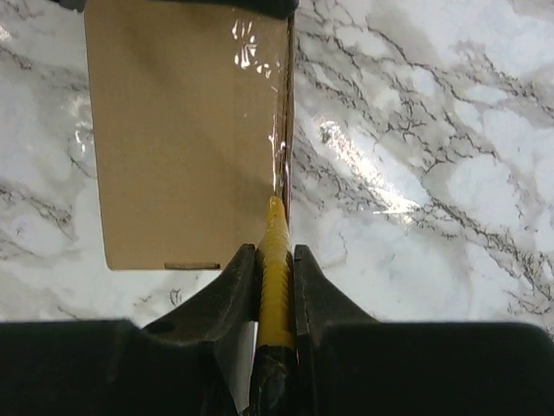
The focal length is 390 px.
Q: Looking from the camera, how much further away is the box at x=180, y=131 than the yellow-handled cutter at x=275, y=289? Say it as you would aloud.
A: Eighty-two millimetres.
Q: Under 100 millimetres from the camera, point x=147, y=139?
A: No.
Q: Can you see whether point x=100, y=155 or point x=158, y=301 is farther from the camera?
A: Point x=158, y=301.
